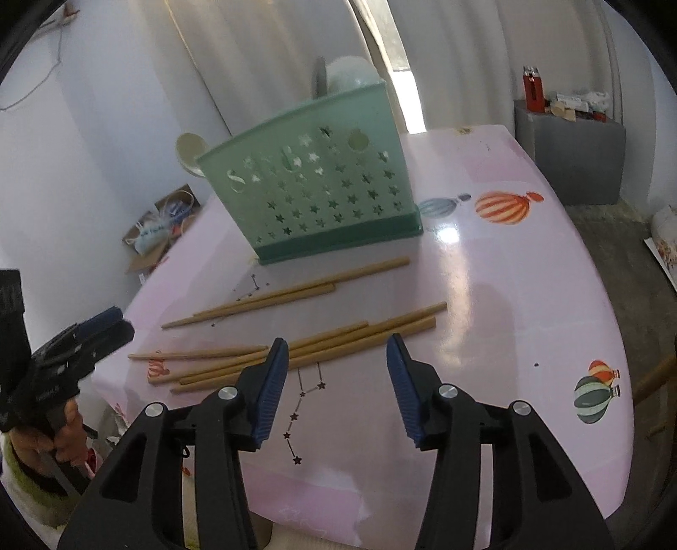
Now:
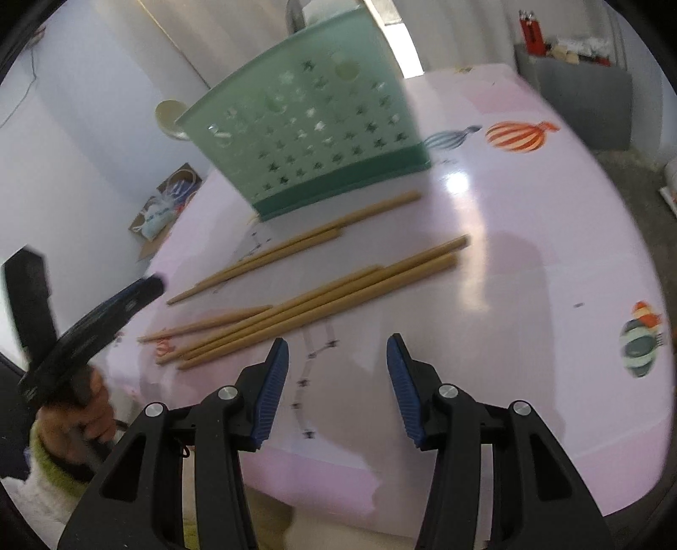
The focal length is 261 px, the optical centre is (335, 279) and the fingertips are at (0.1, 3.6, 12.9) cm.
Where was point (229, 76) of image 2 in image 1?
[252, 128]
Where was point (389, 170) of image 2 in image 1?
[384, 234]
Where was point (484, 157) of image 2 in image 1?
[471, 226]
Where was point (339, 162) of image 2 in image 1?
[340, 222]
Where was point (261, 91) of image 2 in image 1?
[279, 148]
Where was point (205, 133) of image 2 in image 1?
[222, 176]
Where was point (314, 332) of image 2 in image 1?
[307, 374]
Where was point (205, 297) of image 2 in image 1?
[202, 328]
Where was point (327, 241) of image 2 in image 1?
[323, 294]
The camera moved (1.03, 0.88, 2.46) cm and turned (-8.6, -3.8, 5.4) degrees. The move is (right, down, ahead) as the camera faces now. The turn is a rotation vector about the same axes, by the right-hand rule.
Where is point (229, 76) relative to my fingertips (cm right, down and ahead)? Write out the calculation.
In image 1: (252, 128)
Lens distortion: too large to triangulate
Depth by eye ≈ 13.5 cm
Right of the camera ≈ -7.8 cm
Down from the camera ≈ -14.8 cm
Offset = (right, down, depth) − fingertips = (-7.8, -14.8, 13.5) − (0.1, 3.6, 12.9) = (-7.9, -18.4, 0.6) cm
Between the fingers? no
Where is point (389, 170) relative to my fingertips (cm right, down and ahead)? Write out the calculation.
In image 1: (384, 234)
Lens distortion: too large to triangulate
Depth by eye ≈ 20.2 cm
Right of the camera ≈ 4.5 cm
Down from the camera ≈ -9.2 cm
Offset = (right, down, depth) − fingertips = (4.5, -9.2, 20.2) − (0.1, 3.6, 12.9) = (4.4, -12.8, 7.3) cm
Between the fingers? no
